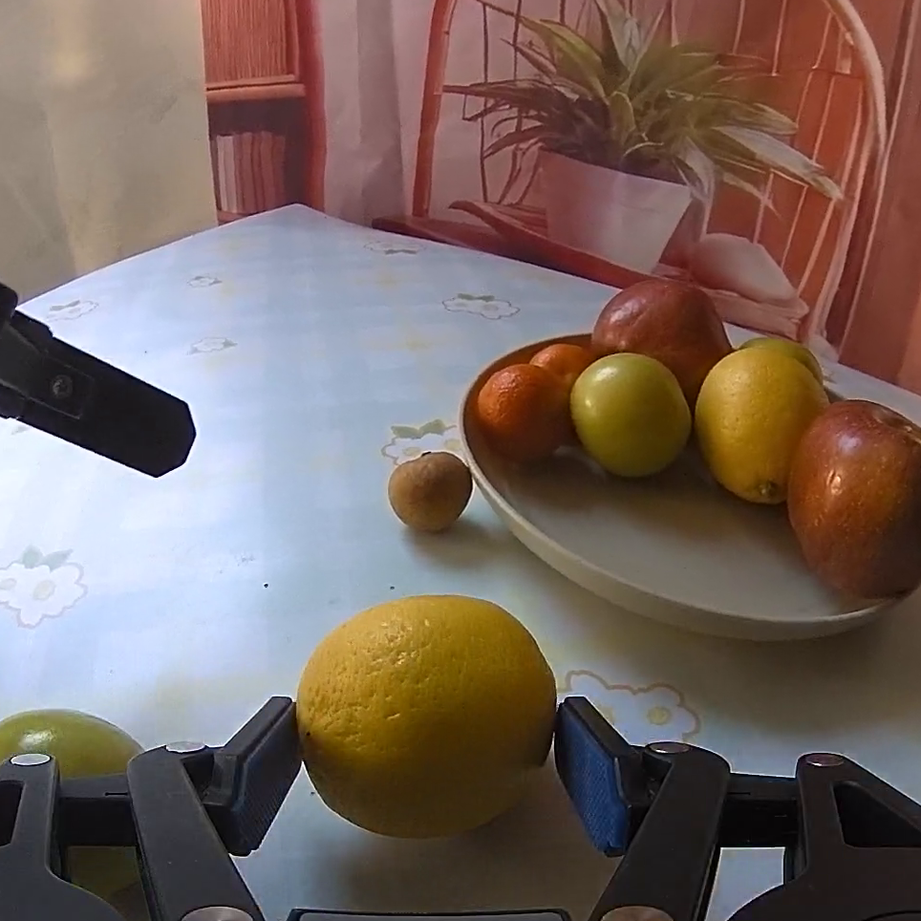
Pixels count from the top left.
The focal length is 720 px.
Quick check: how far is the small brown fruit at column 431, row 493 from the yellow lemon at column 429, row 717? Give it in meters. Use a full sentence.
As the crow flies, the small brown fruit at column 431, row 493 to the yellow lemon at column 429, row 717 is 0.132 m.

How far from the camera would you say the yellow lemon at column 429, row 717 is? Give it in meters. Use a full sentence.
Judging by eye, the yellow lemon at column 429, row 717 is 0.117 m from the camera.

How much jaw opening does the yellow lemon at column 429, row 717 require? Give it in meters. Use a full sentence.
The yellow lemon at column 429, row 717 measures 0.047 m across.

The cream bowl at column 653, row 608 or the small brown fruit at column 431, row 493, farther from camera? Use a full sentence.
Between the small brown fruit at column 431, row 493 and the cream bowl at column 653, row 608, the one that lies farther from the camera is the small brown fruit.

